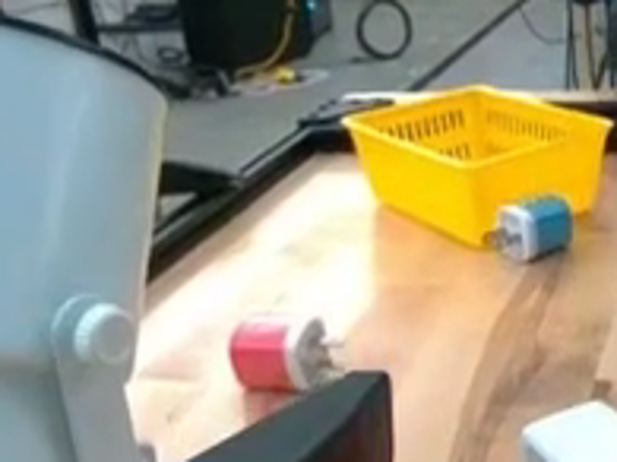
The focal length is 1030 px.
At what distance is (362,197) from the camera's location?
2.339 ft

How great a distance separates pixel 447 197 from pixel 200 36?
4.196 metres

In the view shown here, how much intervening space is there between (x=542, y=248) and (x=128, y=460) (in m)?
0.311

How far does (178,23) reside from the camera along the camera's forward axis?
496.8 cm

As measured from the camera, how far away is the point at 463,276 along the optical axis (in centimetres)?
57.0

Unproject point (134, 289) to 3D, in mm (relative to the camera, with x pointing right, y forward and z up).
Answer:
(-50, 335, -18)

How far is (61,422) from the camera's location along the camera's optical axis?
0.315 metres

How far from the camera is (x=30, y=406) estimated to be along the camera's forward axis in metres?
0.310

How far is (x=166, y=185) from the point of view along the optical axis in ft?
2.340

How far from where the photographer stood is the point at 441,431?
0.432m

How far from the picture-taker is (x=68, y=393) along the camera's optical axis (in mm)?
313

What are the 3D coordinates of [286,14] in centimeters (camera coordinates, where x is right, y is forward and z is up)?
(-7.6, 470.5, 96.0)

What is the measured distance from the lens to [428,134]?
73.1 cm

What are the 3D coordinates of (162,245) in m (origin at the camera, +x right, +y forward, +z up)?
(-0.081, 0.653, -0.008)
